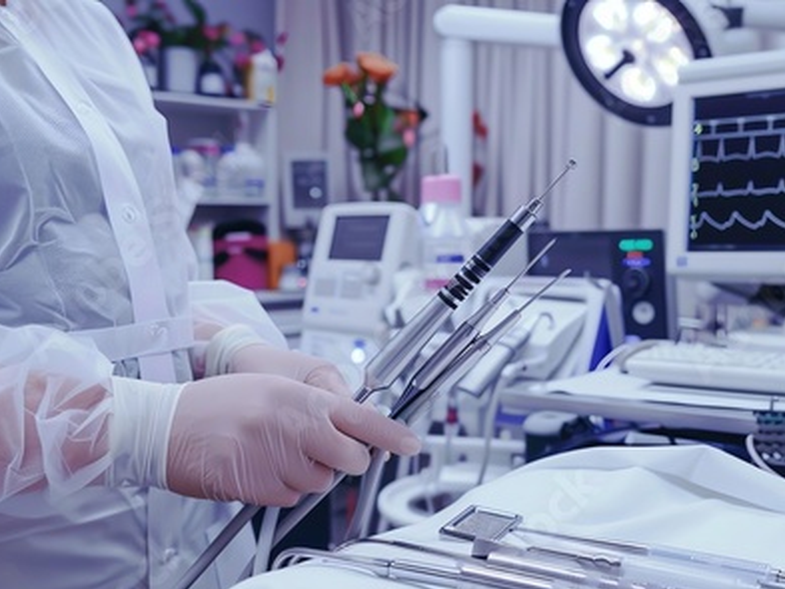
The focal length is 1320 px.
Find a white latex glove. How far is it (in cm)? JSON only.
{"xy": [242, 438], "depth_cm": 80.2}
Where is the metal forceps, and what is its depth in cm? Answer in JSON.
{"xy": [438, 378], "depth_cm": 76.7}
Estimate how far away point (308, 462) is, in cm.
80.6
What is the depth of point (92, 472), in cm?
79.9
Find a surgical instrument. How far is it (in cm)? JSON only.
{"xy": [378, 380], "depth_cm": 80.1}
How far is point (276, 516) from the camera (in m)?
0.825
